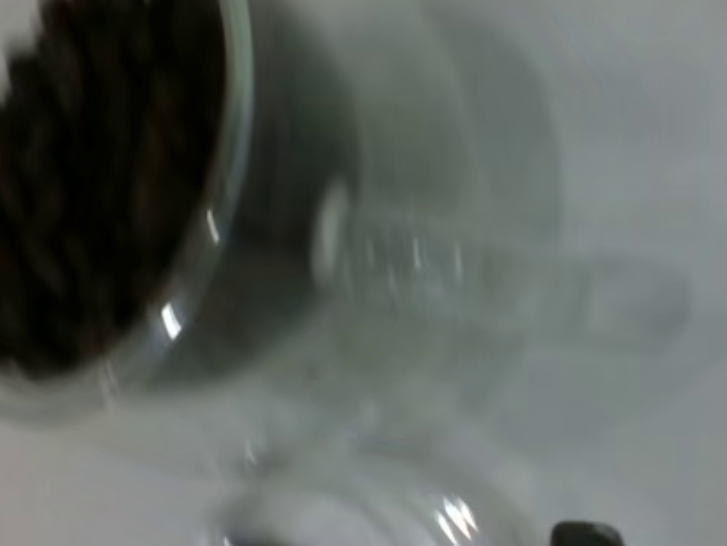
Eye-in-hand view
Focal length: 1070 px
Prompt: What depth would a depth sensor at the camera report for the spot at pixel (39, 497)? (in inches)
Response: 11.7 in

Prompt: depth of the coffee cup @ (98, 172)
(in inches)
Response: 7.5 in

Prompt: Compare the spot at pixel (577, 78) with the spot at pixel (264, 320): which one is closer to the camera?
Response: the spot at pixel (264, 320)

Prompt: In the actual world, the spot at pixel (264, 320) is how far from the coffee cup @ (98, 172)? (in inches)
Response: 1.6 in

Prompt: Camera distance of the spot at pixel (480, 242)? (in inches)
Response: 8.8 in

Prompt: How far from the camera would you say the spot at pixel (579, 340) is? (in inches)
Response: 8.1 in

Prompt: Now find how far the spot at pixel (480, 242) is from the spot at pixel (317, 147). (in inches)
Response: 2.1 in

